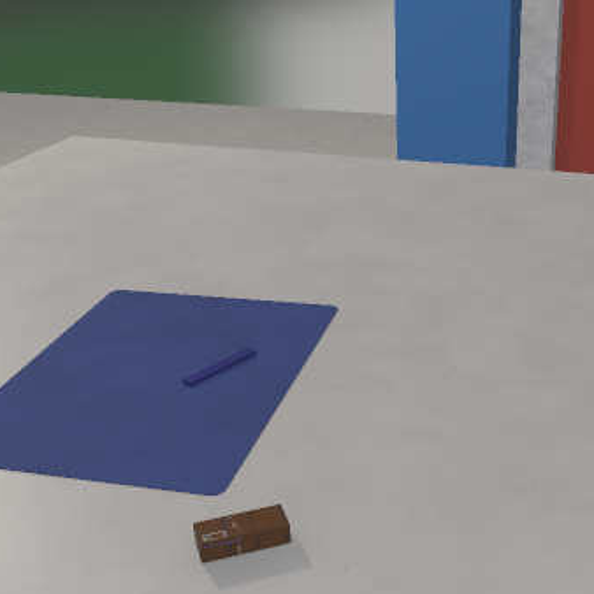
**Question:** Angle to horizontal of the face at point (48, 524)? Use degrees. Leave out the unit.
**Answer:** 0

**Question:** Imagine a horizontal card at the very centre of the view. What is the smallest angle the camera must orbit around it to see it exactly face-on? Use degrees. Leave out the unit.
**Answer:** 66

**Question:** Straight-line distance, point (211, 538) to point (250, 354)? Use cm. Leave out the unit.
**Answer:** 24

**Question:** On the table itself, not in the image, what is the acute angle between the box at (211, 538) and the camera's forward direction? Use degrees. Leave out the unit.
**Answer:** 76

